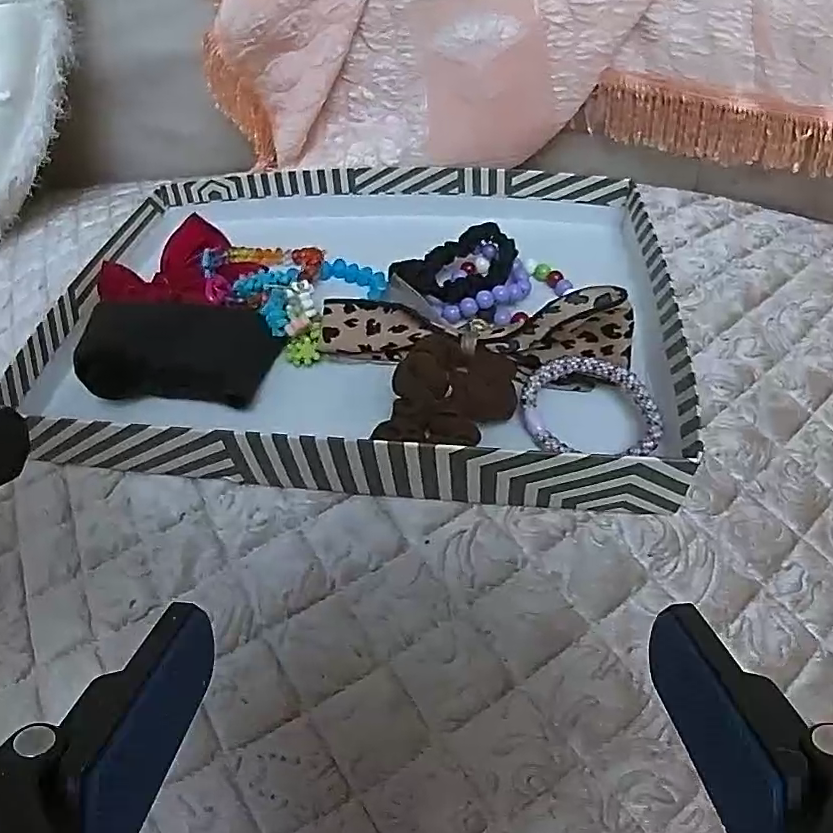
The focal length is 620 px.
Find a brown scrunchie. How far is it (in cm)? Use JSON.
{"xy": [453, 389], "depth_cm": 25.1}
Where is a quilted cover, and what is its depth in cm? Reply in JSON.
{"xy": [430, 809], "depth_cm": 16.9}
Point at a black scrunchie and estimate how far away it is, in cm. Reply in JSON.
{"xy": [419, 276], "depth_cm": 30.3}
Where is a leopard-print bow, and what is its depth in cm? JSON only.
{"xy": [592, 321], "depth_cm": 26.1}
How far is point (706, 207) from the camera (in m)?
0.397
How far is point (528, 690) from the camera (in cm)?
19.5
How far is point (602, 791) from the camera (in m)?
0.168
